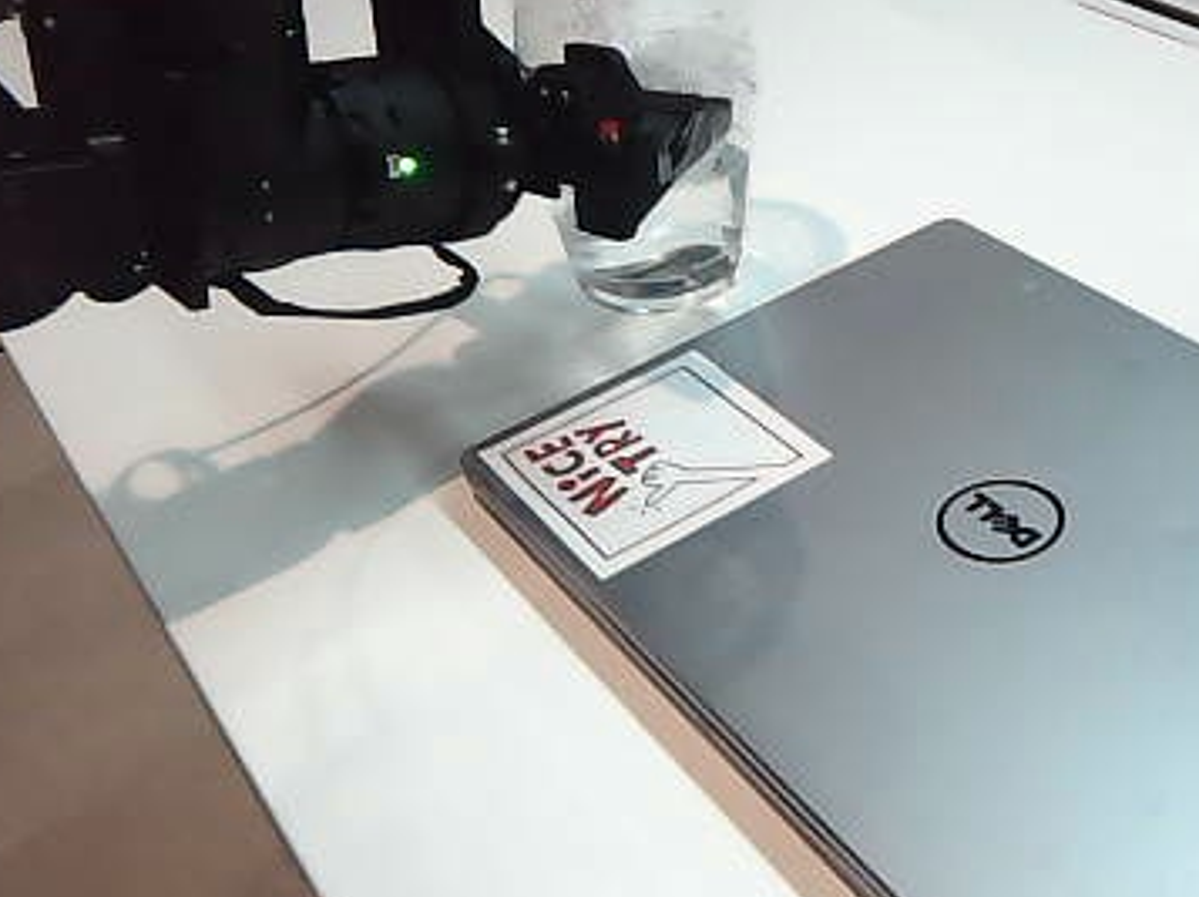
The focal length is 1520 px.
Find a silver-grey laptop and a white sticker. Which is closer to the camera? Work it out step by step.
Silver-grey laptop: pixel (1113, 656), depth: about 43.4 cm
White sticker: pixel (680, 441), depth: about 53.3 cm
Comparison: 43.4 < 53.3
Closer: silver-grey laptop
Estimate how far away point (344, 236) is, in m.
0.475
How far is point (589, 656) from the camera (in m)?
0.482
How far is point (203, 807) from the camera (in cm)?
141.1
